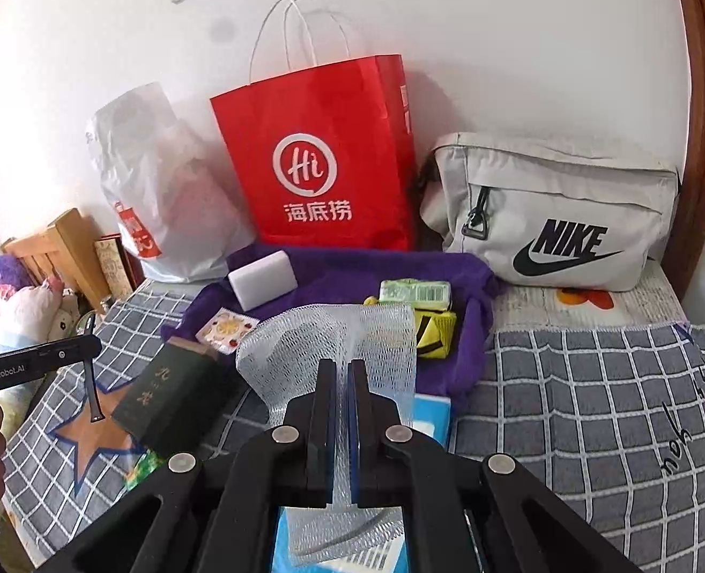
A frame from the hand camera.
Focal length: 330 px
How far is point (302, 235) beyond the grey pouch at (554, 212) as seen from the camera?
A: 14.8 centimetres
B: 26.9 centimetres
A
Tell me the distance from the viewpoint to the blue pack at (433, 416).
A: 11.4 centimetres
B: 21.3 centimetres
B
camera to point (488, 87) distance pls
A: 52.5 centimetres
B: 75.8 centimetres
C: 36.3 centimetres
C
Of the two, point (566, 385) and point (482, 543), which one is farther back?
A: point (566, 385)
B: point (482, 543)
A
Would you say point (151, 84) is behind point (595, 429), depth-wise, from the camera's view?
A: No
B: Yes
B
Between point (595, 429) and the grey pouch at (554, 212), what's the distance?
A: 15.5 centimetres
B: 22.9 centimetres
B
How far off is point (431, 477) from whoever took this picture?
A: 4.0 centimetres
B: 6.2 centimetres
B
